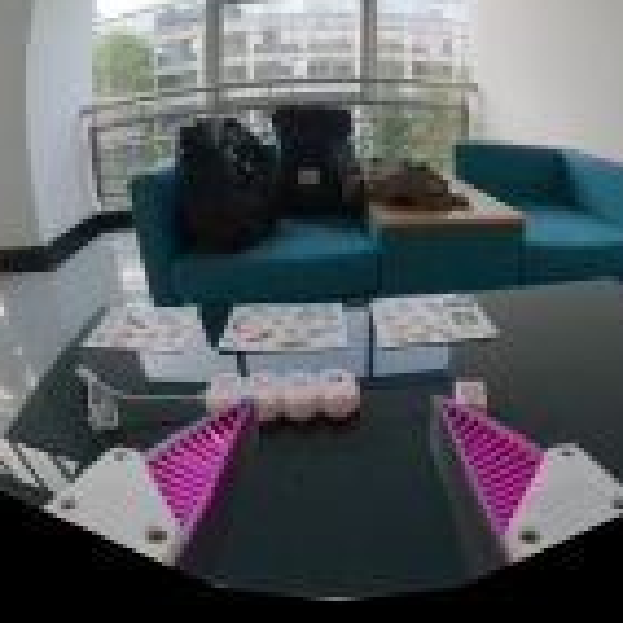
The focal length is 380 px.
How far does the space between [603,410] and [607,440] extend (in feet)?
0.20

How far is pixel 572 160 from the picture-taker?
1.38 metres

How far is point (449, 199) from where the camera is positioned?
107.9cm

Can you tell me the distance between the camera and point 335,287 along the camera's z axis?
107.9cm

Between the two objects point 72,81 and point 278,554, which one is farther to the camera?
point 72,81

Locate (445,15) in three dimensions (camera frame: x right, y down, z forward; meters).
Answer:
(1.071, -2.376, 2.288)

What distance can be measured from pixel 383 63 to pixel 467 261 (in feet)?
7.71

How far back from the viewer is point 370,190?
1123mm

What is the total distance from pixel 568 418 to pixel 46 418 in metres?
0.73

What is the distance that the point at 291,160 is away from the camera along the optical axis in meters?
1.35

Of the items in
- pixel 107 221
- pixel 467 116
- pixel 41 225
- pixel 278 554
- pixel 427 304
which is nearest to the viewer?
pixel 278 554

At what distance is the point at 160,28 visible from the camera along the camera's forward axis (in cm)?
240.6

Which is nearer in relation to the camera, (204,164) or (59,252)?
(204,164)

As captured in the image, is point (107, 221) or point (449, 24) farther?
point (107, 221)

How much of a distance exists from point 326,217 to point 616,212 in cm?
119.1

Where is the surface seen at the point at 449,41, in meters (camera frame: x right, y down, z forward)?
(1.109, -2.158, 2.398)

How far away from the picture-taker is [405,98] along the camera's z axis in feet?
8.59

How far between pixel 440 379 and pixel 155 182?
882 millimetres

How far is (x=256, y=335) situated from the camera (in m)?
0.66

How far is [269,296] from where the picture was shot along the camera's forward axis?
3.559ft

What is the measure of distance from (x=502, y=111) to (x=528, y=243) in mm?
1666

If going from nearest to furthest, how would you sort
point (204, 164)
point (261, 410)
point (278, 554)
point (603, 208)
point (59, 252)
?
point (278, 554), point (261, 410), point (204, 164), point (603, 208), point (59, 252)

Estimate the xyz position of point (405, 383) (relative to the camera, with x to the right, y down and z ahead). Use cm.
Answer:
(13.2, 10.6, 53.0)
